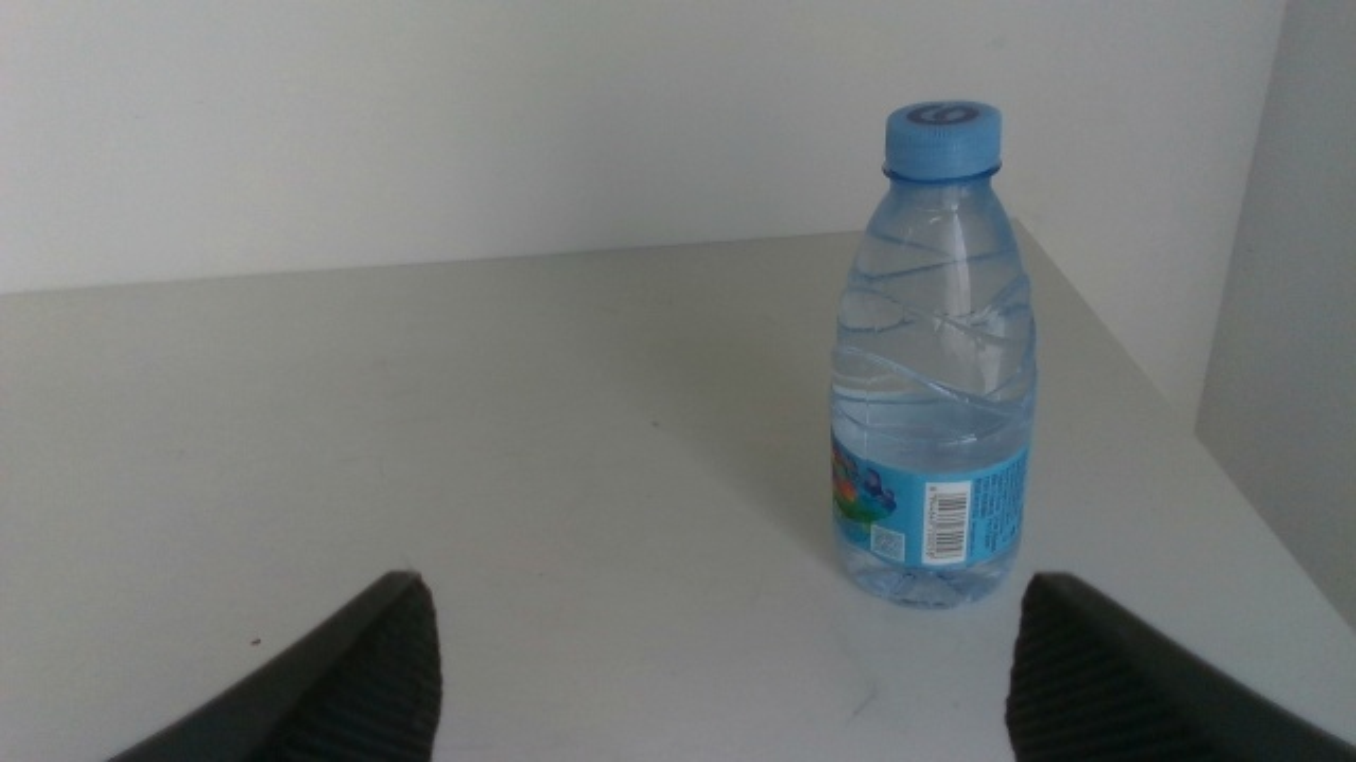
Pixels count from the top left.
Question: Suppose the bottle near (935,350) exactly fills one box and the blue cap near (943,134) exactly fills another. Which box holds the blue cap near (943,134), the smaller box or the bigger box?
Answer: The smaller box

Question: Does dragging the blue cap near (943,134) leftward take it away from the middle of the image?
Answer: No

